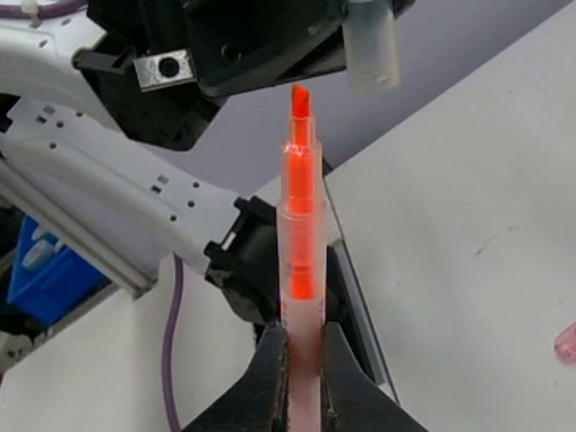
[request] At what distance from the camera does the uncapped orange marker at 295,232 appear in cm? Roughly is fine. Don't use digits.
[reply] Thirteen centimetres.
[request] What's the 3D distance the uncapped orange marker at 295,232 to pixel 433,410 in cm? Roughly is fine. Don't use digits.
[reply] Thirty-seven centimetres.
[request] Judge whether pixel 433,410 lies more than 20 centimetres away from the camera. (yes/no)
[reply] Yes.
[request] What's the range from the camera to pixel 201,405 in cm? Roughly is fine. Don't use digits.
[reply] Sixty-three centimetres.
